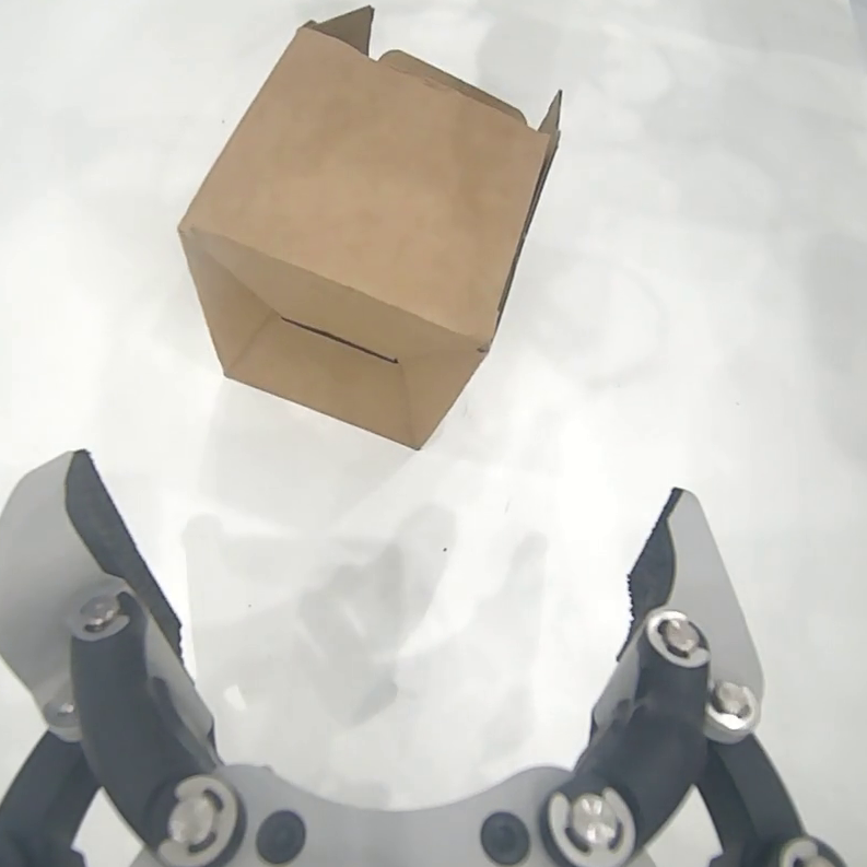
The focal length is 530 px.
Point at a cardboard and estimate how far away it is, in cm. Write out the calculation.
Location: (356, 225)
Edge pixels: (219, 155), (509, 286)
Span in pixels = sqrt((509 - 219)**2 + (286 - 155)**2) = 318 px
Real span ~ 8.1 cm
Distance from the camera = focal length * real span / span in pixels = 530 * 8.1 / 318 = 13.5 cm
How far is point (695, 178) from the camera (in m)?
0.283
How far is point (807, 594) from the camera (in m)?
0.224
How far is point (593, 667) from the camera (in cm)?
19.5
